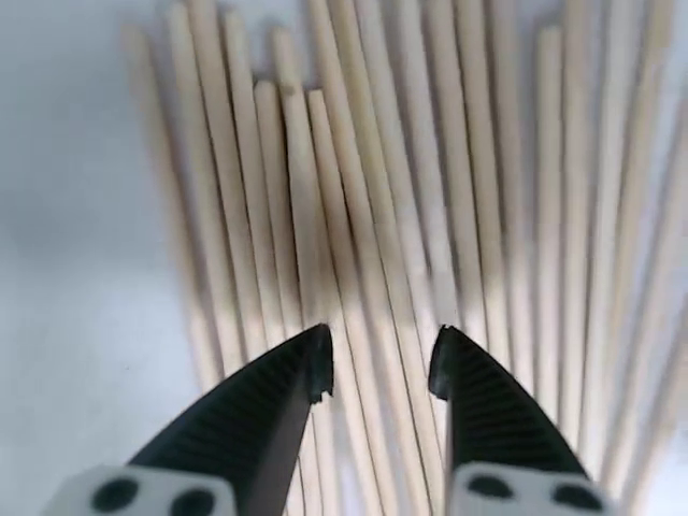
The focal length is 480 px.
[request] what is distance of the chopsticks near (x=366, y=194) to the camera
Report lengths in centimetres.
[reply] 13.3cm
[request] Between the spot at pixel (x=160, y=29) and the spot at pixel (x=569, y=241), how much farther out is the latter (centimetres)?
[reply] 2.2cm
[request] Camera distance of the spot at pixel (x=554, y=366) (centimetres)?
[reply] 15.4cm
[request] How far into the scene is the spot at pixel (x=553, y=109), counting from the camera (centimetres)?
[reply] 12.8cm
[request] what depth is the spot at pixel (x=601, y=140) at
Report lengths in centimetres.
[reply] 13.2cm
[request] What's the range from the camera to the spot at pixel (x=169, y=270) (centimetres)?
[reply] 13.7cm
